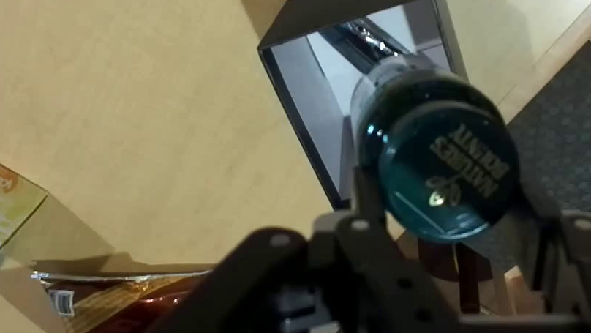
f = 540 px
The z-distance from the camera to the point at x=452, y=161 is 14 cm.
For the point at x=210, y=330 versus the point at x=117, y=82, closer to the camera is the point at x=210, y=330.
The estimated depth of the point at x=148, y=40 from the camera is 49 cm.
Of the point at x=132, y=303 and the point at x=477, y=137, the one in front from the camera's view is the point at x=477, y=137.
The estimated depth of the point at x=320, y=88 from the camera is 45 cm.
Measured in 3D, the distance from the point at x=320, y=88 to the point at x=132, y=303 is 38 cm.
